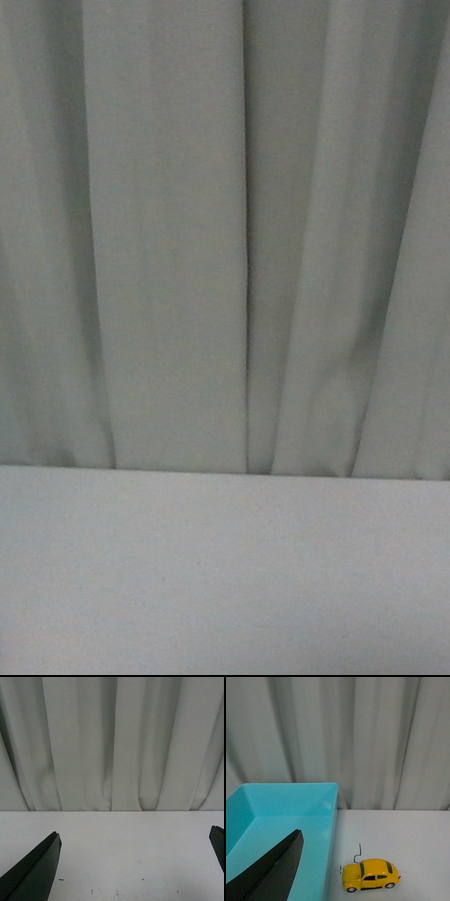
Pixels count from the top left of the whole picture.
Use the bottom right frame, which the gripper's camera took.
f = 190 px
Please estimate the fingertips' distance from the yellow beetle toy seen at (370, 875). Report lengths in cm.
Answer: Roughly 25.3 cm.
